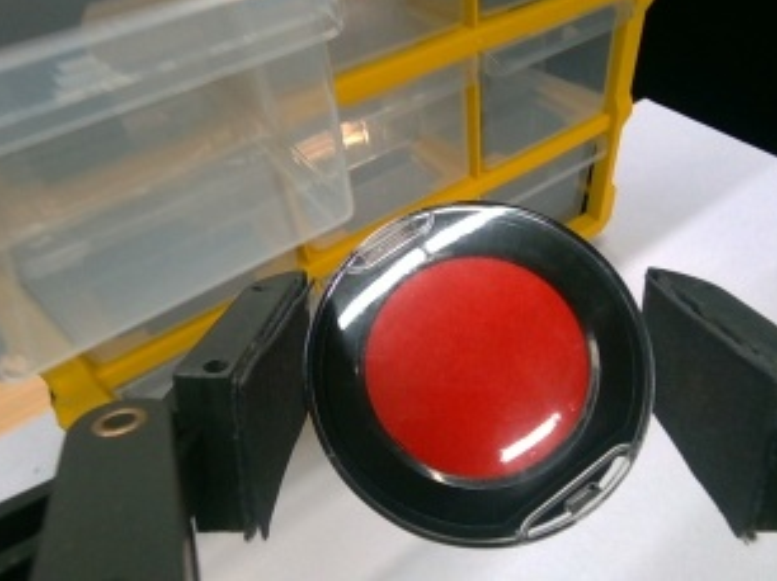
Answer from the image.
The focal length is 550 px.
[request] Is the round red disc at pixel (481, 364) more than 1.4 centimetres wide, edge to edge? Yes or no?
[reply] Yes.
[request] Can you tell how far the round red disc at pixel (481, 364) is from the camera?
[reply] About 7.9 centimetres.
